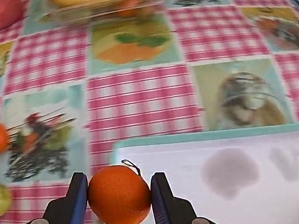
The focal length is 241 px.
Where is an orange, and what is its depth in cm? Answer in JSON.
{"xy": [118, 196], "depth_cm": 11.5}
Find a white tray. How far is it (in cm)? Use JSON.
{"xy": [269, 208], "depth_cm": 19.0}
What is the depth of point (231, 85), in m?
0.26
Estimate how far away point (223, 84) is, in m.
0.26
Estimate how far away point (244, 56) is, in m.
0.27
